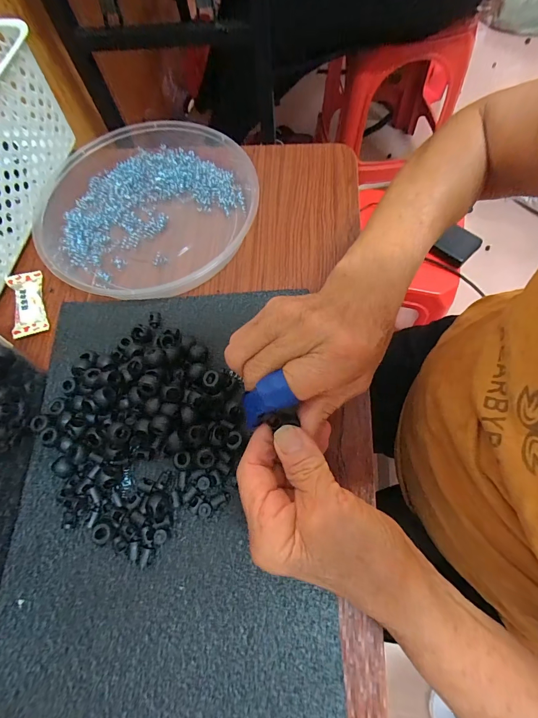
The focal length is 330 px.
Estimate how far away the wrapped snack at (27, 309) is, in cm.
34.0
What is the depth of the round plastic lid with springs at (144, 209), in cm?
36.2
